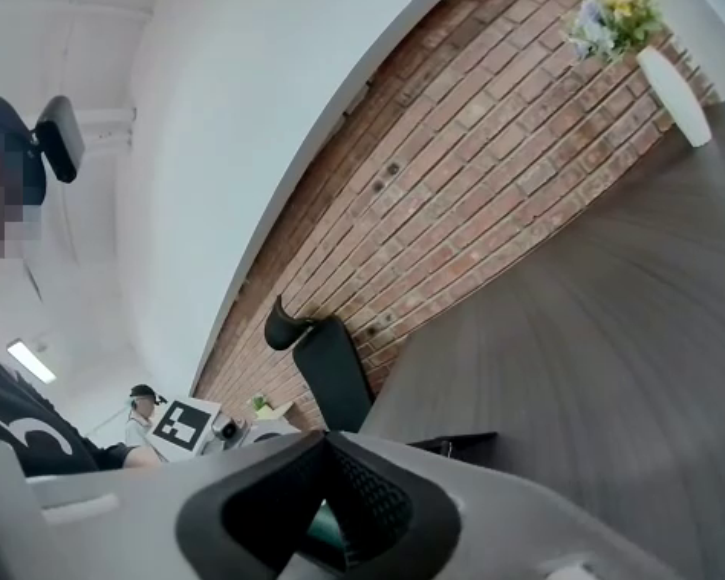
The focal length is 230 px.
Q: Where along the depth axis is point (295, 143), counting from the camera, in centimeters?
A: 63.5 cm
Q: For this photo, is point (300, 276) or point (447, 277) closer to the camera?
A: point (447, 277)
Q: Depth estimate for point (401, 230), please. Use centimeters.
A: 73.7 cm
